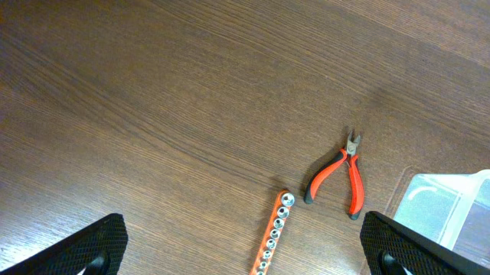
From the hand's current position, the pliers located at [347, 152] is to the right.
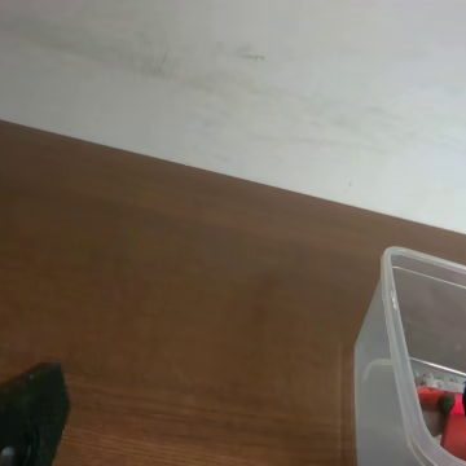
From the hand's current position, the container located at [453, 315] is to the right.
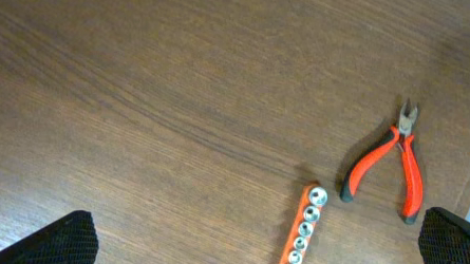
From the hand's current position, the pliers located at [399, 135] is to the right.
